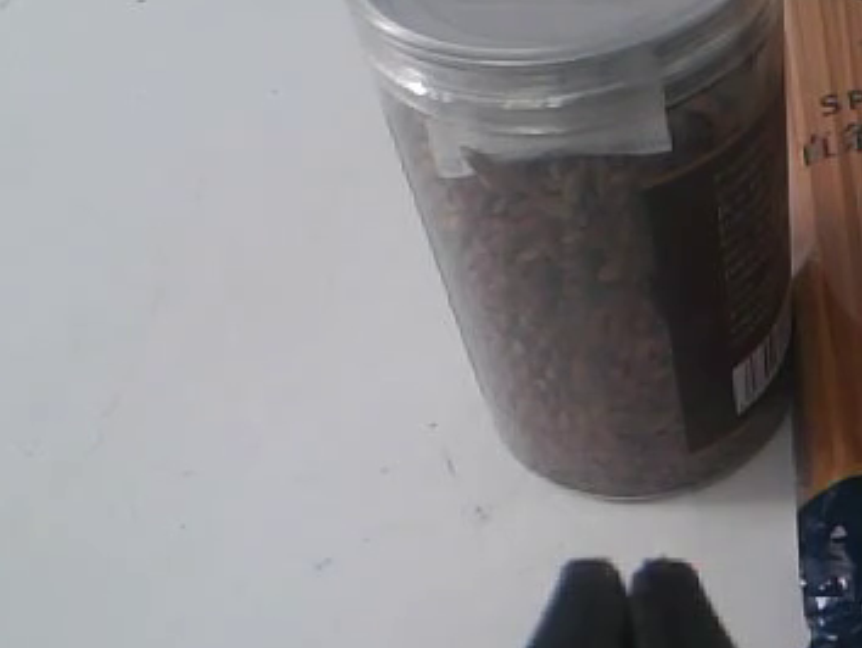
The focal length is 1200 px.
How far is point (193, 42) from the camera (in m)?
0.409
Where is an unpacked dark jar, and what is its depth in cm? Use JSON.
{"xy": [575, 164], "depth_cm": 19.0}
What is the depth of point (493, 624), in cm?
24.7
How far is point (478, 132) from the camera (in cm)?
18.8
